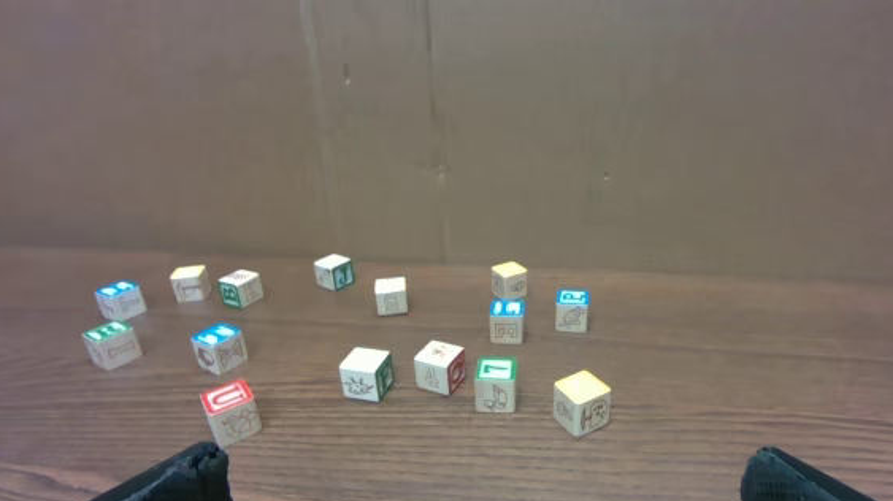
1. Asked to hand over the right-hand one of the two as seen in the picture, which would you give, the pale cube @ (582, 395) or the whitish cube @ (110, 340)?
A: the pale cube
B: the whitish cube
A
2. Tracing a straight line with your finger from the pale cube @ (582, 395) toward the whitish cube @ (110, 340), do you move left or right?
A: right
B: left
B
